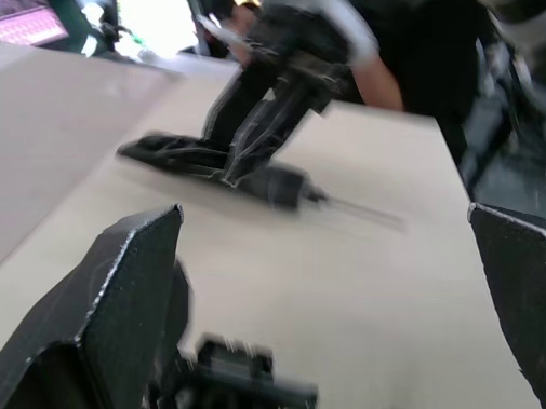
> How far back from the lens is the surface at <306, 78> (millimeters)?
231 mm
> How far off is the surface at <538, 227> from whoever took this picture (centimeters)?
7.5 cm
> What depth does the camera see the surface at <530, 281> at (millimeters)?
76 mm
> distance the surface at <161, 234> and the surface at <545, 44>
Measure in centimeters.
31.7 cm
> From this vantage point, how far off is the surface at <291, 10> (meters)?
0.218 m
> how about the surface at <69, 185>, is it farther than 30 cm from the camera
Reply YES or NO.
YES
